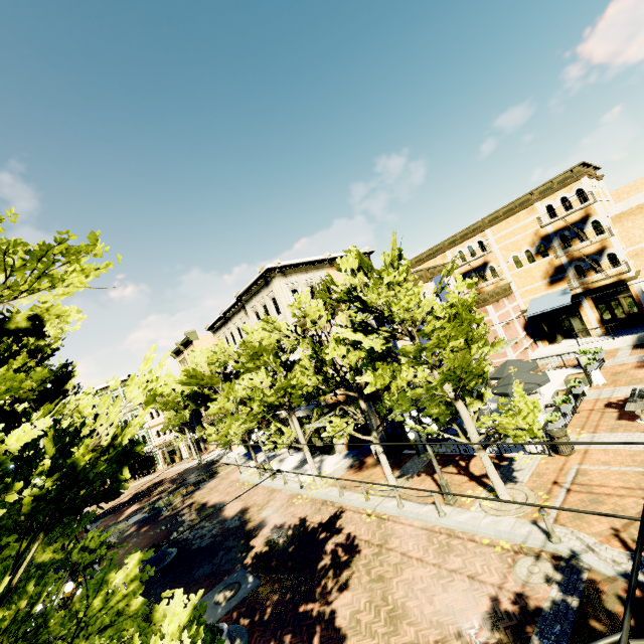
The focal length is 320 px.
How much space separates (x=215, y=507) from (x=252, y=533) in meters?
7.25

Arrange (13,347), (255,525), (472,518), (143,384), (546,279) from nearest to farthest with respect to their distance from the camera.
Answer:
(143,384) < (472,518) < (255,525) < (13,347) < (546,279)

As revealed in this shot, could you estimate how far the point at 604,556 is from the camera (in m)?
7.90

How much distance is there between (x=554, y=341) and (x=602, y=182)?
1342cm

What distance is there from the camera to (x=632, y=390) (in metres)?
13.9

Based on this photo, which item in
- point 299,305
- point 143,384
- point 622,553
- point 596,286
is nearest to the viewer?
point 143,384

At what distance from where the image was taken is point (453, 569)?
9406mm

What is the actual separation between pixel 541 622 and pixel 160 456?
50255mm

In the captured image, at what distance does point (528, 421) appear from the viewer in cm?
930

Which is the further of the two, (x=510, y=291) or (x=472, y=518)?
(x=510, y=291)

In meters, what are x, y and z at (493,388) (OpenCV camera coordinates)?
(8.82, 3.44, 16.55)

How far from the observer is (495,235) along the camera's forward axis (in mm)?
27531

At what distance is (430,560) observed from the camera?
1005 cm

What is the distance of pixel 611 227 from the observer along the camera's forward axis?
21953 millimetres

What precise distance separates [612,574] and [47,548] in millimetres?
13025

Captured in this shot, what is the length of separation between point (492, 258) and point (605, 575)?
2502 centimetres

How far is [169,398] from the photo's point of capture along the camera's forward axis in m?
42.0

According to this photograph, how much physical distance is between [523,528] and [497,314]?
18.4m

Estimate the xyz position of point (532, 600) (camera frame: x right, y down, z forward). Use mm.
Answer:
(4995, 6592, 7629)

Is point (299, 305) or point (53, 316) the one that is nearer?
point (53, 316)

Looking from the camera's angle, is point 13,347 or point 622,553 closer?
point 622,553

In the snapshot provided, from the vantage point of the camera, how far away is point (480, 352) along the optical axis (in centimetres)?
1080

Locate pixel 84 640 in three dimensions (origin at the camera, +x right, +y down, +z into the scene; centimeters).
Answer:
(-327, 437, 442)
